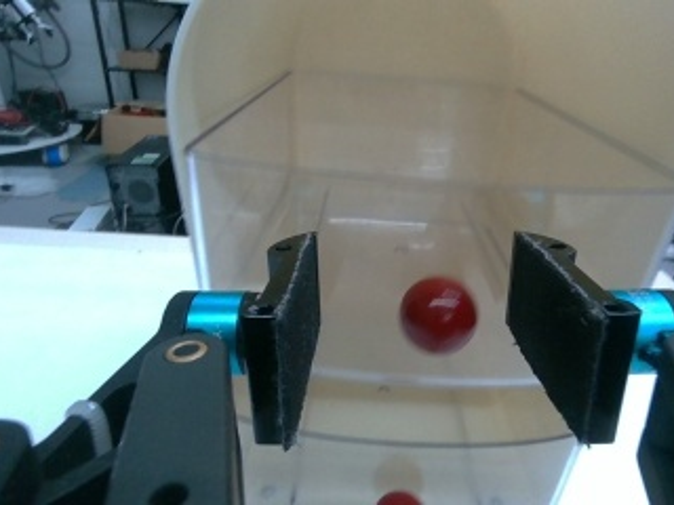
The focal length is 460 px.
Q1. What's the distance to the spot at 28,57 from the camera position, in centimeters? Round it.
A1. ~252 centimeters

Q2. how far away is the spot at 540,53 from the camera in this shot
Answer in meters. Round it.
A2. ~0.19 meters

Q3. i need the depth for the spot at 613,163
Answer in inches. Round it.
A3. ~5 inches

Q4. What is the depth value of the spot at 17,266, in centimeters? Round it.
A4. ~36 centimeters

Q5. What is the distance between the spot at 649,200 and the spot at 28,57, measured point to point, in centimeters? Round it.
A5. ~312 centimeters

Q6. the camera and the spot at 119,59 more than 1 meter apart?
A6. Yes

